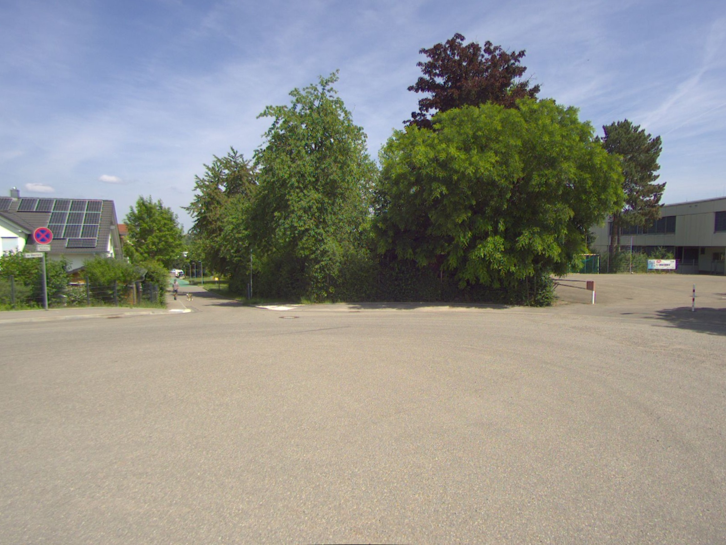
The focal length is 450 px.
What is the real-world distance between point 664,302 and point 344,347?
1672cm

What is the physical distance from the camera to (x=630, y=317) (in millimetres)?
15726

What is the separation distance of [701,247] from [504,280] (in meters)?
49.0

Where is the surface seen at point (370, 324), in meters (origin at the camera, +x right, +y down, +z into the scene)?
(0.24, 1.54, 13.79)

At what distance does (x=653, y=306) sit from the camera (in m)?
18.0

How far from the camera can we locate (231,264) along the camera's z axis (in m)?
41.9

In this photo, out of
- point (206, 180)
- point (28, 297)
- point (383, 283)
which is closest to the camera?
point (28, 297)

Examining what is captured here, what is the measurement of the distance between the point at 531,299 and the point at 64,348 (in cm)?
1800

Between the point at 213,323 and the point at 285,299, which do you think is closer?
the point at 213,323

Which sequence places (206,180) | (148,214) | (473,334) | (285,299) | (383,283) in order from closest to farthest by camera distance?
1. (473,334)
2. (383,283)
3. (285,299)
4. (206,180)
5. (148,214)

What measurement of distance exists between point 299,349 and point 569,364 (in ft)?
16.2

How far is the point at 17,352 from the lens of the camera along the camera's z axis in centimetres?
833

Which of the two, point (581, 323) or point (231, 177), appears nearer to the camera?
point (581, 323)

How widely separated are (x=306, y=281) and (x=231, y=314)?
28.6 feet

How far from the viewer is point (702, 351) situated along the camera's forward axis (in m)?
9.19

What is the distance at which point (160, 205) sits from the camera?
57566mm

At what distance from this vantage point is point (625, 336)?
36.6 ft

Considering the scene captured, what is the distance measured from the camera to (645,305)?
59.6 ft

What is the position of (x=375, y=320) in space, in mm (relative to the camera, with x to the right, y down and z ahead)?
(424, 1536, 14822)

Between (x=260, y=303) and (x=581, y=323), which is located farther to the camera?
(x=260, y=303)

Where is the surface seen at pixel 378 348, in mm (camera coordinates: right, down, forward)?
(311, 1493, 9192)

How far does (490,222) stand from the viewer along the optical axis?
67.0 feet

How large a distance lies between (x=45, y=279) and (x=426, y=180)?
15.6m
